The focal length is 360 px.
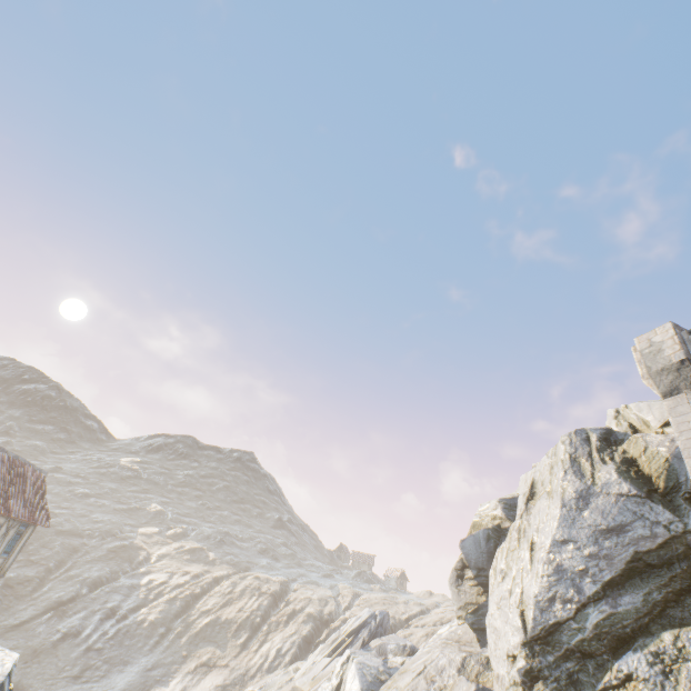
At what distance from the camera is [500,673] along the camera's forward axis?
15.9 meters

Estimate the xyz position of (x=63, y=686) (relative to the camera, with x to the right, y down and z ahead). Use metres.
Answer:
(-23.27, 28.14, 28.87)

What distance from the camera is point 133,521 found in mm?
65056

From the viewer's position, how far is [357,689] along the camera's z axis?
22.0 metres

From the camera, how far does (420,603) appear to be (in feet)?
179

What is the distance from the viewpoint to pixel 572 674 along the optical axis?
43.8 feet

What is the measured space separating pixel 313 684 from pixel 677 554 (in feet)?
88.2

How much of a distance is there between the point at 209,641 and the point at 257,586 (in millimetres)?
12438

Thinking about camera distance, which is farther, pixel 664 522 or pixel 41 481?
pixel 41 481

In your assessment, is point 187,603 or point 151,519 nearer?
point 187,603

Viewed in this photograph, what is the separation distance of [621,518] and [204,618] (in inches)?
1802

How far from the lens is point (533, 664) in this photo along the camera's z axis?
45.9 feet

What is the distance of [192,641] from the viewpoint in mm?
37449

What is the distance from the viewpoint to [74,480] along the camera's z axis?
72.9m

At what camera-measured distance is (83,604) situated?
1489 inches

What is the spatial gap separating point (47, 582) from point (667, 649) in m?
55.9

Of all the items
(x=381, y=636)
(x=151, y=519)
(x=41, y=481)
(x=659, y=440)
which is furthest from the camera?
(x=151, y=519)

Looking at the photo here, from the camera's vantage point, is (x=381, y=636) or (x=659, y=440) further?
(x=381, y=636)

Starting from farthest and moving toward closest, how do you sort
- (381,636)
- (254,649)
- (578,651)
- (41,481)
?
(254,649) > (381,636) > (41,481) > (578,651)

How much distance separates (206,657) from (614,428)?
42.7 m

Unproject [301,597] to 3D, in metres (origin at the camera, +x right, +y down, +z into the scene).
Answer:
(-6.20, 35.35, 49.42)

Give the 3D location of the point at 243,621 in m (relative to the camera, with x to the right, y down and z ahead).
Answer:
(-12.08, 32.75, 41.66)

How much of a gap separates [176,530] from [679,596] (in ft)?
241
